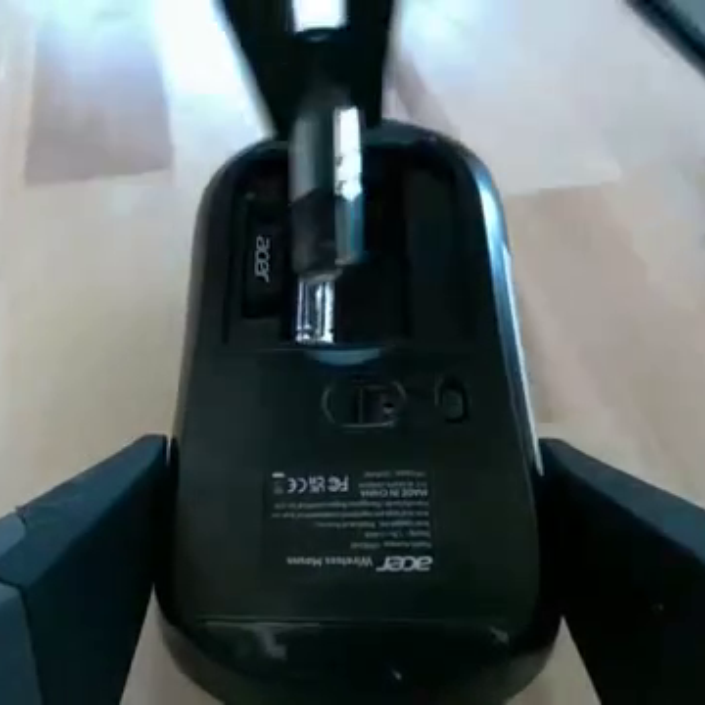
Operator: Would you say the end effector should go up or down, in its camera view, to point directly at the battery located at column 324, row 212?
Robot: up
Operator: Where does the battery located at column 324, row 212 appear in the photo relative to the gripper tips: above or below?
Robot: above
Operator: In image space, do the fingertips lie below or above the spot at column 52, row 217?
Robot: below
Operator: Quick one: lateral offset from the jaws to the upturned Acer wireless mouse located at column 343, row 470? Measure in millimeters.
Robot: 3 left
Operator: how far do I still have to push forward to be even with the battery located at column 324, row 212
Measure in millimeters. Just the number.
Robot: 11
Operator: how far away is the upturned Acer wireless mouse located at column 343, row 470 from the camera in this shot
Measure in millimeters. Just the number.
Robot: 91
